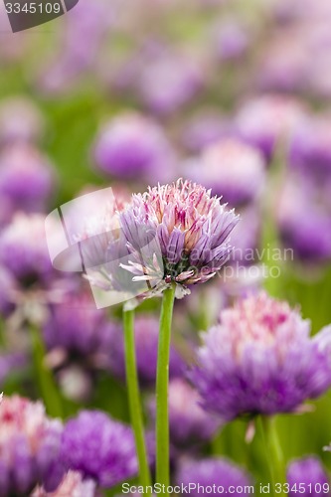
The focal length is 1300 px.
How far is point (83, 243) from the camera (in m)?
0.375
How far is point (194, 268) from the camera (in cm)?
33.4
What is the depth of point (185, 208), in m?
0.333
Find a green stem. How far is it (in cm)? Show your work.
Location: (164, 390)
Edge pixels: (164, 493), (168, 288)
Size in pixels = sqrt((168 - 164)^2 + (493 - 288)^2) = 205 px
True size ≈ 5.5 cm
Depth = focal length * true size / size in pixels = 1300 * 5.5 / 205 = 34.9 cm
